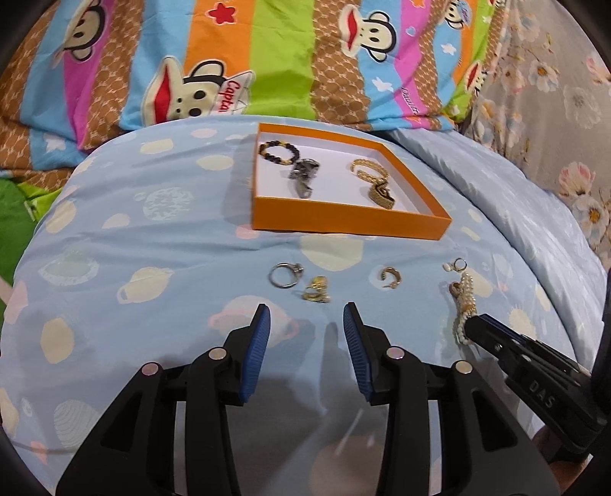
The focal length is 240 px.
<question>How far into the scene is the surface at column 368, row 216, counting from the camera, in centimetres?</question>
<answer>19.8 cm</answer>
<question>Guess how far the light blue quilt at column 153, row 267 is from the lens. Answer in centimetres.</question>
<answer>14.3 cm</answer>
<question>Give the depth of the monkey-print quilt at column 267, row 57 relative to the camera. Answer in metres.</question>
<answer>0.360 m</answer>
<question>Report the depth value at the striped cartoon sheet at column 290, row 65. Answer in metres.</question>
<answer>0.383 m</answer>
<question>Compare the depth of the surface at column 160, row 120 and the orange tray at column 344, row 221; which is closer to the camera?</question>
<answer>the orange tray at column 344, row 221</answer>
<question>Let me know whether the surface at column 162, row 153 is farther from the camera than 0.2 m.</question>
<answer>yes</answer>
